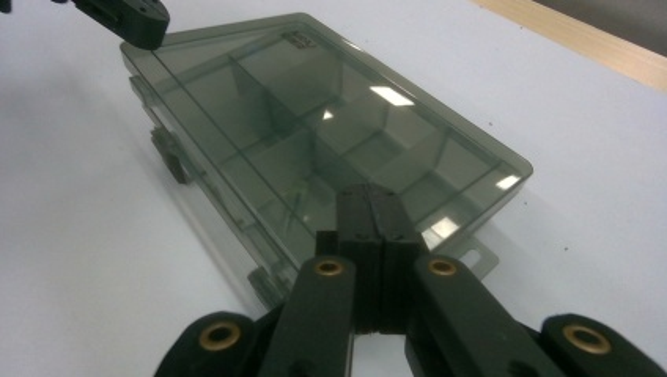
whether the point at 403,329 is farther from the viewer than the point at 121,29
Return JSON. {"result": false}
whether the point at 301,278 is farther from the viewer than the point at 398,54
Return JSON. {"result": false}
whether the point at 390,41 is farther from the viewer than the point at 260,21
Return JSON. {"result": true}
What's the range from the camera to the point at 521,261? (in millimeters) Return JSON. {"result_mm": 194}
